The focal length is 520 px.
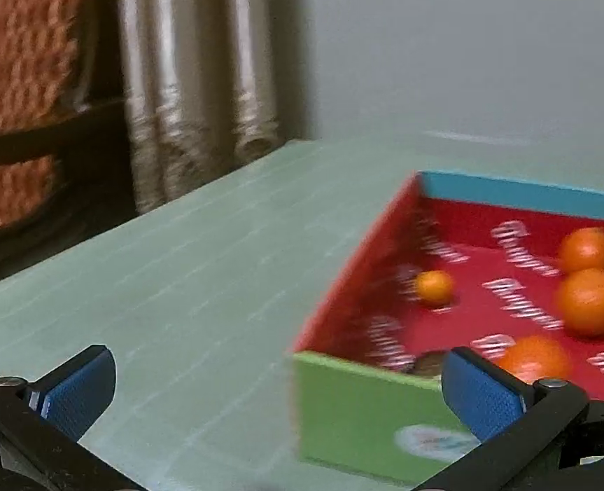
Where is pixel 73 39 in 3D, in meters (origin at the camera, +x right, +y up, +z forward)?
(-0.365, 0.329, 0.739)

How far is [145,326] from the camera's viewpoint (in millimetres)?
308

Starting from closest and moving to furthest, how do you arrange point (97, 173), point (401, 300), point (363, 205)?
point (401, 300) → point (363, 205) → point (97, 173)

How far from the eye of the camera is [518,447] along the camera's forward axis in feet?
0.241

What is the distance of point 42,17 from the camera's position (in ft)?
2.550

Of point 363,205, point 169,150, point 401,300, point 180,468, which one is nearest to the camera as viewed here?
point 180,468

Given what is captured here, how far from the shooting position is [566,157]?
588 millimetres

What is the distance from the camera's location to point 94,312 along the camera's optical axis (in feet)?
1.051

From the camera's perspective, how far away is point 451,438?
17.2 centimetres

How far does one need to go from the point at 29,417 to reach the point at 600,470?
3.64 inches

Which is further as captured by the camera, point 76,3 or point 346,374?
point 76,3

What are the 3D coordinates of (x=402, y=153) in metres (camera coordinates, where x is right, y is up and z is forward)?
(0.129, 0.117, 0.657)

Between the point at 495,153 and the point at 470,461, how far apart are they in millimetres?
628

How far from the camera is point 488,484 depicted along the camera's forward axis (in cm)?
6.5

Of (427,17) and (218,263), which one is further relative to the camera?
(427,17)

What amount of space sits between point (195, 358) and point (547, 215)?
0.859 ft

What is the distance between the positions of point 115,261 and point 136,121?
374 millimetres

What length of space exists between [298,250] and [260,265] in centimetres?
3.6

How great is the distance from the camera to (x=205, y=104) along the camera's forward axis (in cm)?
70.2

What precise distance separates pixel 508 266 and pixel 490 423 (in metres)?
0.273

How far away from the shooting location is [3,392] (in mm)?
86

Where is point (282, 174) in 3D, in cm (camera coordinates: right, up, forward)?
(-2.2, 7.8, 57.7)
